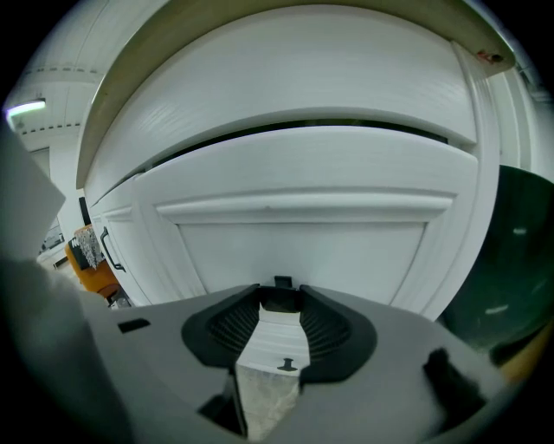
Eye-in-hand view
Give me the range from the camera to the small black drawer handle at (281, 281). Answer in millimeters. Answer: That's 95 millimetres.
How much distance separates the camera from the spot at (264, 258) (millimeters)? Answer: 93 millimetres or so.
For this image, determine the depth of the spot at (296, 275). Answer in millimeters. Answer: The depth is 93 millimetres.
